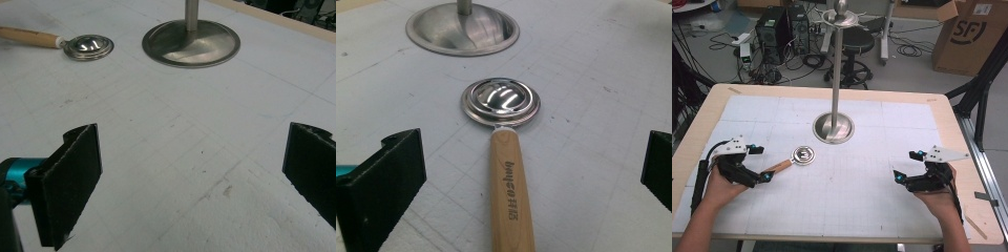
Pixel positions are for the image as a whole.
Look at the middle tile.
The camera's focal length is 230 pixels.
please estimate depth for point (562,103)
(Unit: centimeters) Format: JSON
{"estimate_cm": 22.3}
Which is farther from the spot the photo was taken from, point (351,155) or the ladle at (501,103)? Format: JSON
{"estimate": "ladle at (501,103)"}
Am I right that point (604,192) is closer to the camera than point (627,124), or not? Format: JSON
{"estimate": true}
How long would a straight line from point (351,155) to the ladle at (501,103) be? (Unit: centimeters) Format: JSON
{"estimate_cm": 12.1}
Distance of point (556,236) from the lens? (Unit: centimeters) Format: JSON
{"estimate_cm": 14.0}
